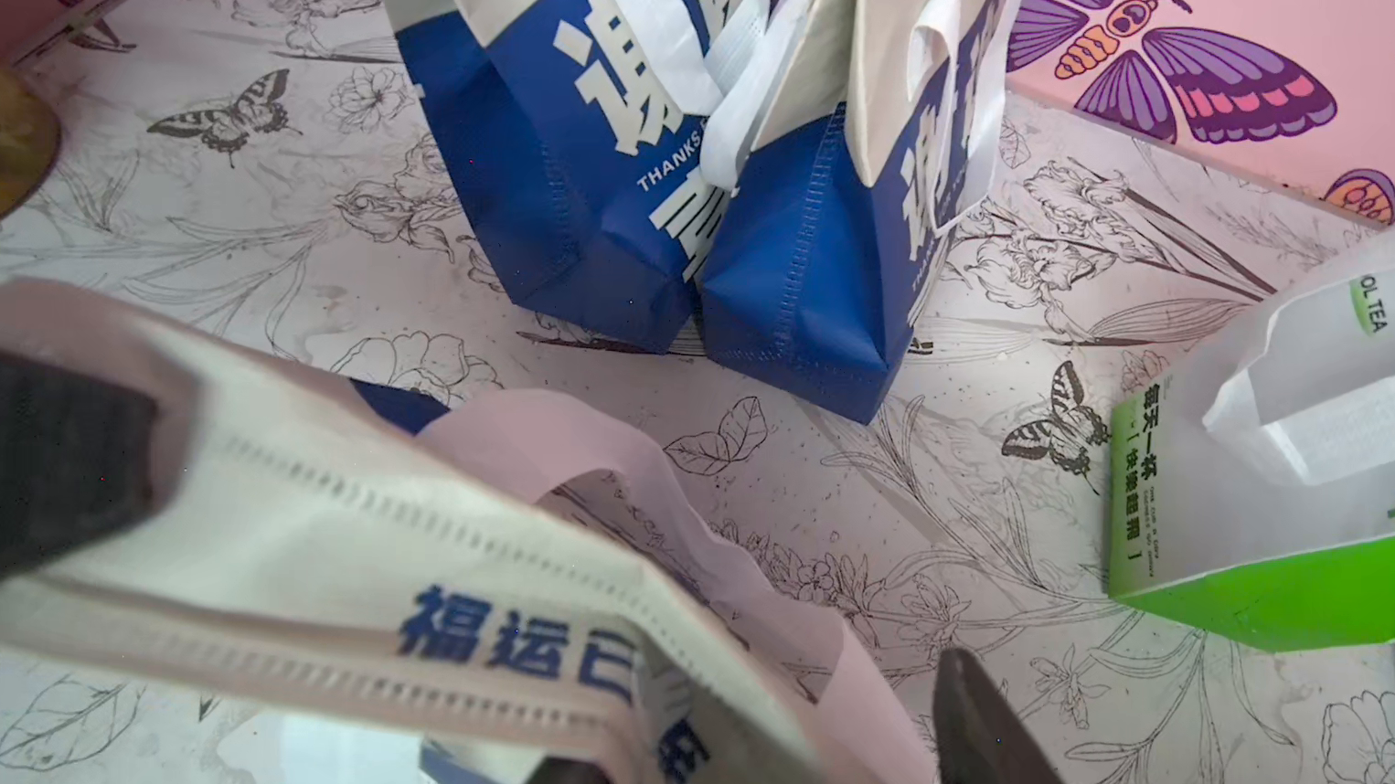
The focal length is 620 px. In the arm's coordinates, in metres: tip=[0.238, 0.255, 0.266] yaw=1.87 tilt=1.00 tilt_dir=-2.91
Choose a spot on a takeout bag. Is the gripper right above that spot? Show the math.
Takeout bag: at (345, 573)
Going straight down, the gripper lands at: (734, 718)
Gap right in the picture: about -0.059 m
Gap up in the picture: about 0.010 m
Picture right, in the arm's axes = (cos(yaw), sin(yaw)) = (cos(1.87), sin(1.87)) = (-0.295, 0.956)
Picture up, in the arm's axes = (-sin(yaw), cos(yaw)) = (-0.956, -0.295)
Move = gap right * picture right + gap up * picture up = -0.059 * (-0.295, 0.956) + 0.010 * (-0.956, -0.295) = (0.008, -0.059) m
New position = tip + move = (0.238, 0.255) + (0.008, -0.059) = (0.246, 0.196) m
Length of the move = sqrt(0.008^2 + (-0.059)^2) = 0.060 m
Lined up (within 0.02 m)? 0.060 >= 0.02, so no
